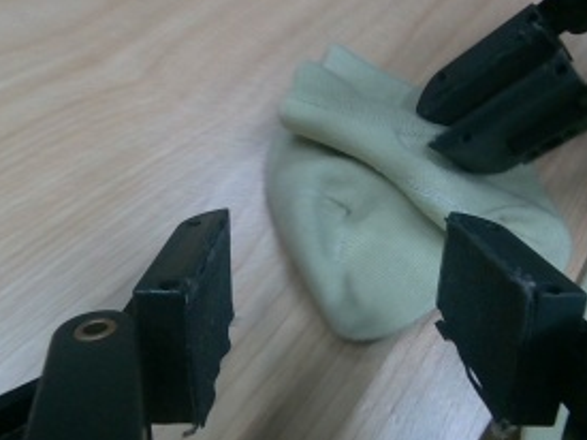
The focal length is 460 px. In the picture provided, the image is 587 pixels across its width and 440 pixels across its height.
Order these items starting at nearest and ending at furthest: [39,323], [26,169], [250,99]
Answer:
1. [39,323]
2. [26,169]
3. [250,99]

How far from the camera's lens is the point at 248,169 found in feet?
0.479

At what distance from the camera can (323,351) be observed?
0.120m

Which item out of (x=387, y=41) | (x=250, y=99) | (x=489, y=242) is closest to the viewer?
(x=489, y=242)

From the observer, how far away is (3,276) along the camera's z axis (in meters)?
0.118

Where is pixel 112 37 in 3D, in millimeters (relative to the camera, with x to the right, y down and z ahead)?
(-64, -65, 166)

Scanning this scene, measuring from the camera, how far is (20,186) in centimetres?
13.2

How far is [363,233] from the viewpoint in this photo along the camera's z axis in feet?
0.447

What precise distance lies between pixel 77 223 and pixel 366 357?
8.7cm

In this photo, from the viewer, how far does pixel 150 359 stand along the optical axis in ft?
0.237

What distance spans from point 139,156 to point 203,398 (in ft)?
0.288

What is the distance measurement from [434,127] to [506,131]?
2.2cm

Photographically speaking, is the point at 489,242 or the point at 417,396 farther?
the point at 417,396

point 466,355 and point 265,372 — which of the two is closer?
point 466,355

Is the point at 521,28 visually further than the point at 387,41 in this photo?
No

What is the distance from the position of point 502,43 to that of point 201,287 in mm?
106

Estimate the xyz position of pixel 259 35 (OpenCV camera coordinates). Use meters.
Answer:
(-0.013, -0.070, 0.177)

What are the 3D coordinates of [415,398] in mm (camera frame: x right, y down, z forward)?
(31, 46, 118)

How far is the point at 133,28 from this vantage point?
169 mm

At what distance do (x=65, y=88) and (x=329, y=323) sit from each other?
11.3 cm

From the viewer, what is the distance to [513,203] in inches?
5.14

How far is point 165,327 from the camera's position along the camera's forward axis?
7.0 centimetres

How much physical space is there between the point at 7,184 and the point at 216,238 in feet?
0.262
